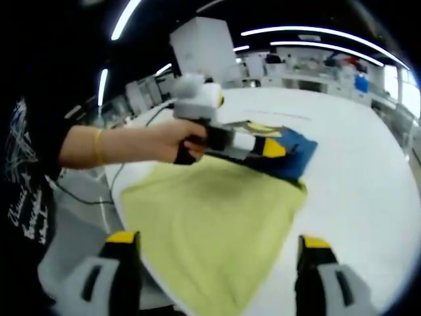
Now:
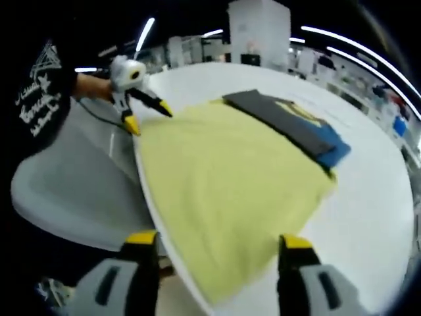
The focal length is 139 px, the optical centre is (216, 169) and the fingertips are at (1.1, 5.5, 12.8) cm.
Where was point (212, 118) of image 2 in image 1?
[177, 169]
